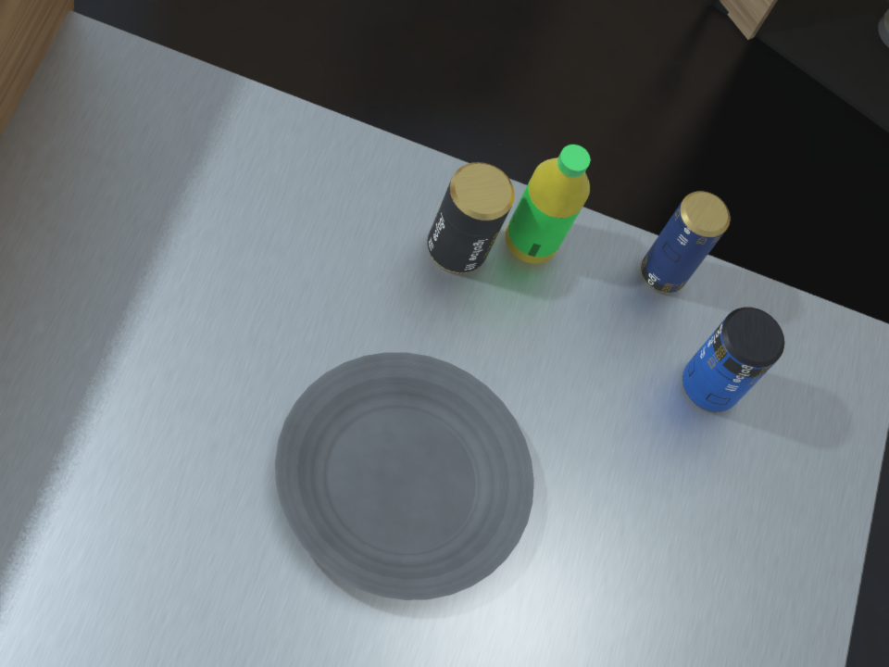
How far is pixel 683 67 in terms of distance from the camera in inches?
109.79

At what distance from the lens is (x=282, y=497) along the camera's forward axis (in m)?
1.489

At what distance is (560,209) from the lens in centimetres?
158.5

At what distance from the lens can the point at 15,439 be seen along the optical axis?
1484 millimetres

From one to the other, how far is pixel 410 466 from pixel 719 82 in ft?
4.792

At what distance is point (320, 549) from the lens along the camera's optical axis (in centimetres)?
147.8

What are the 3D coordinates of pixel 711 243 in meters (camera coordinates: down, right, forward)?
(-0.092, 0.272, 1.606)

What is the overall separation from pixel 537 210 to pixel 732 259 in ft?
3.617

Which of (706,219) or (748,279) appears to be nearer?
(706,219)

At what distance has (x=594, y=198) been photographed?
2.628m

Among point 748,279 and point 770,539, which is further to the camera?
point 748,279

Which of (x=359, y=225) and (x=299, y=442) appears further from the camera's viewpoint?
(x=359, y=225)

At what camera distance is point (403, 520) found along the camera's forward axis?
1.526m

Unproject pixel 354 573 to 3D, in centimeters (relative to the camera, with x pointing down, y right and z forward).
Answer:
(22.4, -8.4, 147.5)

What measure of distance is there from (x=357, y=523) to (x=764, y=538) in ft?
1.371

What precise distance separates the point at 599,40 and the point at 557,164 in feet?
4.182

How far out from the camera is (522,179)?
261.5 centimetres
